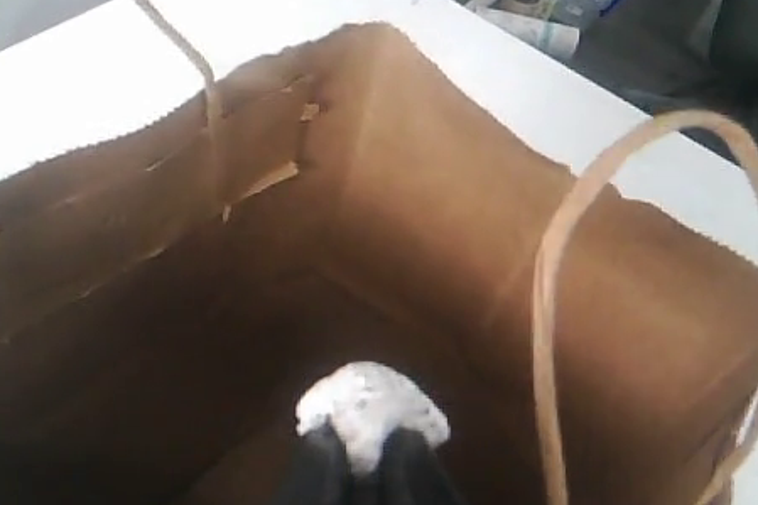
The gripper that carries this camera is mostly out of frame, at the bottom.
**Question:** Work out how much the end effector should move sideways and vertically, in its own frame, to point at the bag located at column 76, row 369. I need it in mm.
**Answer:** Move the gripper 91 mm left and 53 mm down.

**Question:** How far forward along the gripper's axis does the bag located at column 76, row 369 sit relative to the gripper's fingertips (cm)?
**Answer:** That'd be 14.0 cm.

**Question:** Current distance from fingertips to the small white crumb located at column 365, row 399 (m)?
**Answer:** It measures 0.015 m.

